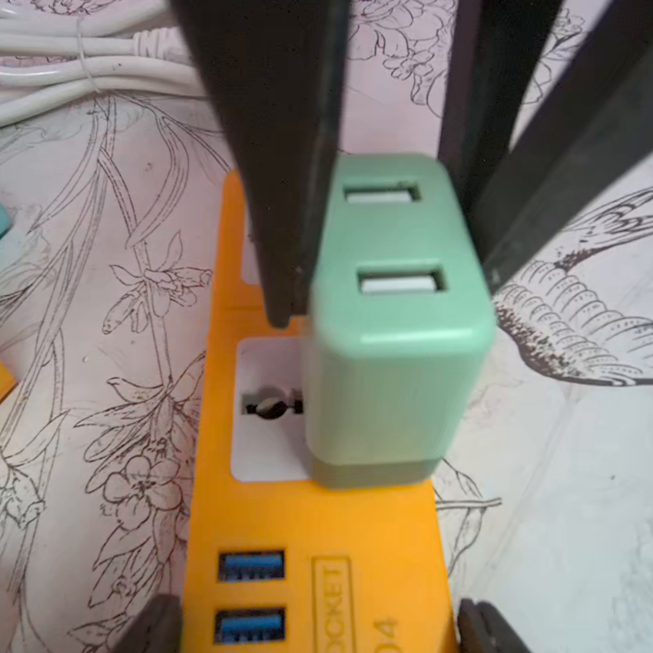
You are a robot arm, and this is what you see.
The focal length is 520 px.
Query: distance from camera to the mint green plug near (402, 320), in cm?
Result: Roughly 7.1 cm.
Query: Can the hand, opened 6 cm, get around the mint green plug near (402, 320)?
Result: yes
